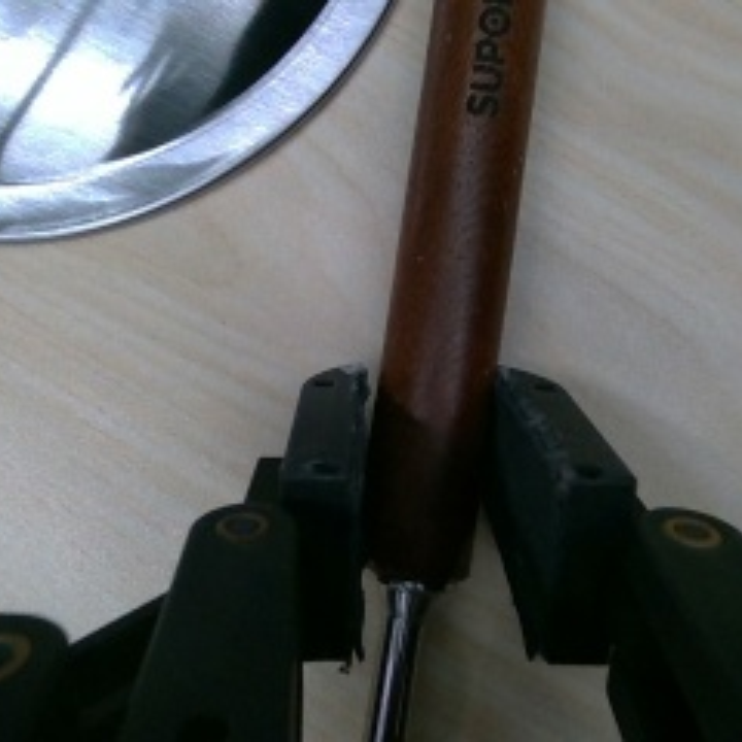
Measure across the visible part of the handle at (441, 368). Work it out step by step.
True span ≈ 1.5 cm
Edge pixels: (383, 361), (493, 375)
Span in the image = √((493 - 383)² + (375 - 361)²) = 111 px
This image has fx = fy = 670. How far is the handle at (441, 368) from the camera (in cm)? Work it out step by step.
Depth = focal length × true span / span in the image = 670 × 1.5 / 111 = 9.1 cm
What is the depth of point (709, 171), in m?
0.116
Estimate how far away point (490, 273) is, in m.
0.086
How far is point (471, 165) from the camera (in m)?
0.085
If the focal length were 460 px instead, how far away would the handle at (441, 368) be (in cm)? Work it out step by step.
Depth = focal length × true span / span in the image = 460 × 1.5 / 111 = 6.2 cm
